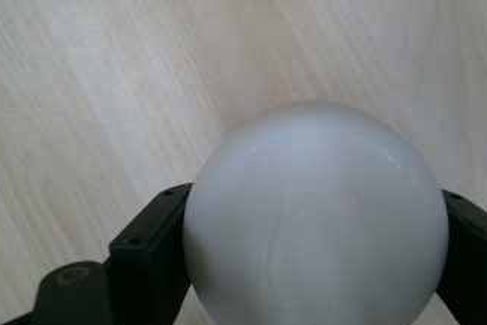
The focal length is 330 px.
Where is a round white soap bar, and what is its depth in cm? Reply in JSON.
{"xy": [316, 226], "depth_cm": 6.9}
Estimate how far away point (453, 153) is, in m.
0.144
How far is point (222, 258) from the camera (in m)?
0.073
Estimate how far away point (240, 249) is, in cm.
7.2
